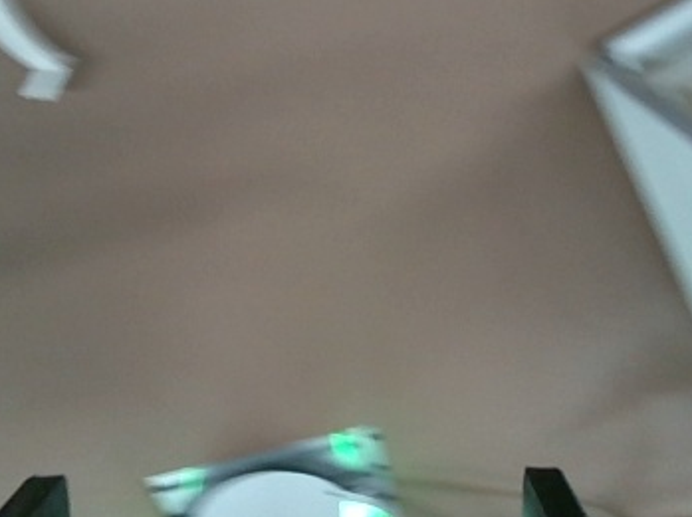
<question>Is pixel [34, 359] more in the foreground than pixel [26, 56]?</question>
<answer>no</answer>
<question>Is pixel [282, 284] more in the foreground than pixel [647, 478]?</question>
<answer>yes</answer>
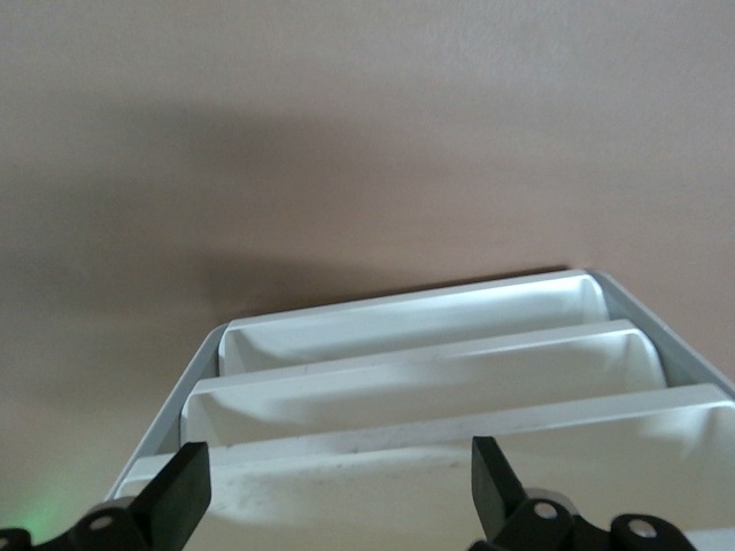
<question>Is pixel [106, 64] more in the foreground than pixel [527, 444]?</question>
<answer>no</answer>
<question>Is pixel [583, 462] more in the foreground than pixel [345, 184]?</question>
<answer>yes</answer>
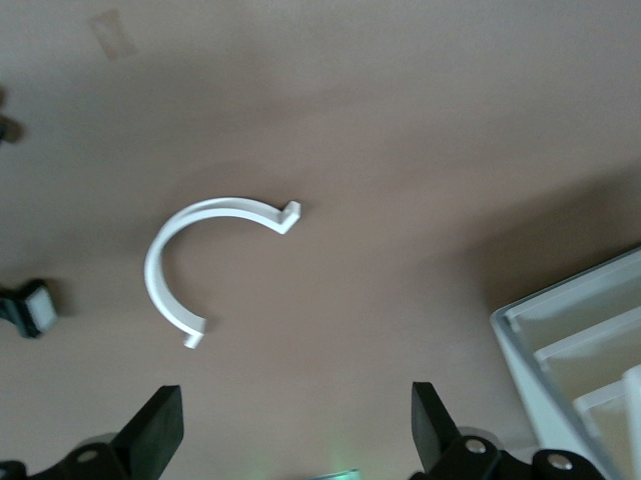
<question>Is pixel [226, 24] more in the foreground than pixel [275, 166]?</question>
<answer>yes</answer>
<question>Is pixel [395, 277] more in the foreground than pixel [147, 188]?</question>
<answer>no</answer>
